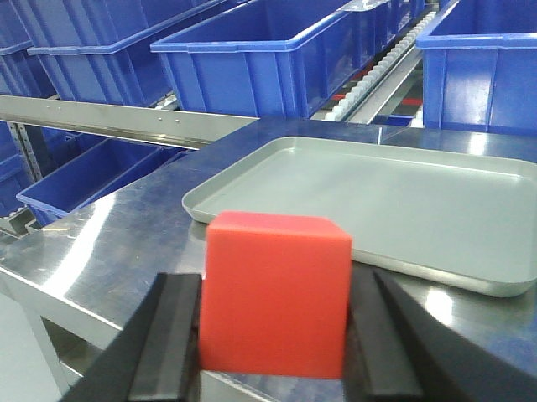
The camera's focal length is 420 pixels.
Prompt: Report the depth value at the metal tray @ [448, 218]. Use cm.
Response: 39.0

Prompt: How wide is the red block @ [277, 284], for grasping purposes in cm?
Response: 3.4

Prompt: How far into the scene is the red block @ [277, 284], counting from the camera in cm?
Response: 9.8

